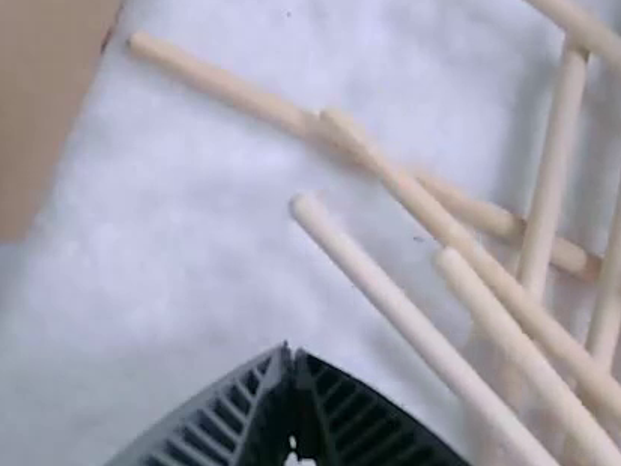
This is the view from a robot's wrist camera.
what is distance of the spot at pixel [223, 0] to the camera Answer: Roughly 16.2 centimeters.
From the camera, how far is the spot at pixel [17, 169]? Answer: Roughly 11.8 centimeters from the viewpoint.
Guess how far the spot at pixel [184, 271] is from the lens. Answer: About 14.9 centimeters from the camera.
